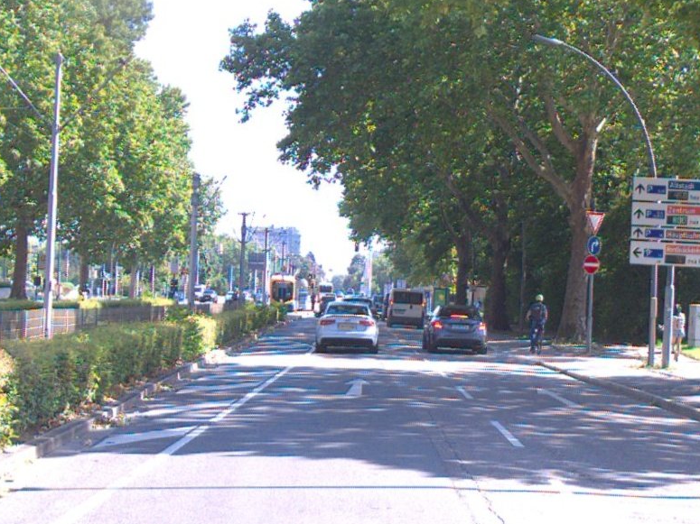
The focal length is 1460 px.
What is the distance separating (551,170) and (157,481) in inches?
1948

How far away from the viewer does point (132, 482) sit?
12.8 m

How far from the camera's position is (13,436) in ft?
46.4

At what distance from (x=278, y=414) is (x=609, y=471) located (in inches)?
266

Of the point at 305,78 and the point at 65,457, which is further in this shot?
the point at 305,78

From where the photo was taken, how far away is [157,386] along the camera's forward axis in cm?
2558

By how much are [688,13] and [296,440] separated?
46.0ft

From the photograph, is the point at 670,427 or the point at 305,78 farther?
the point at 305,78

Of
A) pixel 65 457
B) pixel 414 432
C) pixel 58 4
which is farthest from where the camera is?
pixel 58 4

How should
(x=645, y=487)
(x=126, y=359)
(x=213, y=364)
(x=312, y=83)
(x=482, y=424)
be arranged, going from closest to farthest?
(x=645, y=487) → (x=482, y=424) → (x=126, y=359) → (x=213, y=364) → (x=312, y=83)

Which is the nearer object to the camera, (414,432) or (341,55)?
(414,432)

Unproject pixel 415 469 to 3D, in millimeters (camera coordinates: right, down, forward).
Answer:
(625, 1911, 14022)

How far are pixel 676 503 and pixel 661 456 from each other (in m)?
4.22

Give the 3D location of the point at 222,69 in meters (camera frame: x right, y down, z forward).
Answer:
(-4.59, -6.60, 52.88)

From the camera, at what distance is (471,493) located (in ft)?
40.6

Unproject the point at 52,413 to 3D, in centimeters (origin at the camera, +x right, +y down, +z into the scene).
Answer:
(-324, 158, 1600)

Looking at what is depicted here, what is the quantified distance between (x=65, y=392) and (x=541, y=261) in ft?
188

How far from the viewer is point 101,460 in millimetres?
14801

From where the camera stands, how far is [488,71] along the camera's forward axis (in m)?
52.2

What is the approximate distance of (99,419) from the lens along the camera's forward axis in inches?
721

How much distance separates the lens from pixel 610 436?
1942 cm

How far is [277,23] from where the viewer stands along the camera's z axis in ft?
174

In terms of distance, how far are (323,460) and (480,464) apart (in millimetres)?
1606
